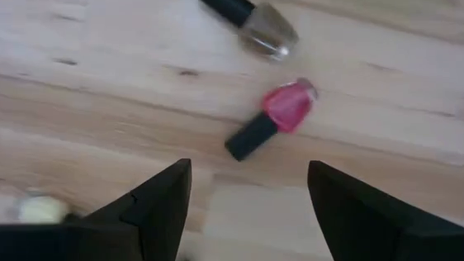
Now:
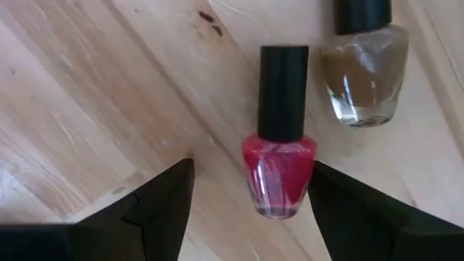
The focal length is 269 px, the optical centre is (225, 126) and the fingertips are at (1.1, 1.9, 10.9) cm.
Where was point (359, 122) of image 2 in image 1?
[289, 53]
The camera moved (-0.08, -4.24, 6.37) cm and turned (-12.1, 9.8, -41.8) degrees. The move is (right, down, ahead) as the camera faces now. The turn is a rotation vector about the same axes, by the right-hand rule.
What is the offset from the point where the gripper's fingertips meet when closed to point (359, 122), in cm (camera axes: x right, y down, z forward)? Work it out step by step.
Match in image 1: (289, 53)
Lens distortion: small
Without the rotation = (289, 53) rotated by (12.1, -9.8, 41.8) degrees = (301, 46)
Parallax in y = 46 - 122 = -76 px
Pixels from centre = 46 - 126 = -80 px
Depth = (focal length × move down - pixels from centre × move ahead) / parallax = (269 × (-4.24) - (-80) × 6.37) / (-76) = (-1140.56 - (-509.6)) / (-76) = -630.96 / (-76) = 8.3 cm
Right of the camera = (x - centre x) × depth / focal length = (359 - 225) × 8.3 / 269 = 4.1 cm
Down from the camera = (y - centre y) × depth / focal length = (122 - 126) × 8.3 / 269 = -0.1 cm
Offset = (right, down, depth) - fingertips = (4.1, -0.1, 8.3) - (1.1, 1.9, 10.9) = (3.0, -2.0, -2.6) cm
Between the fingers? no
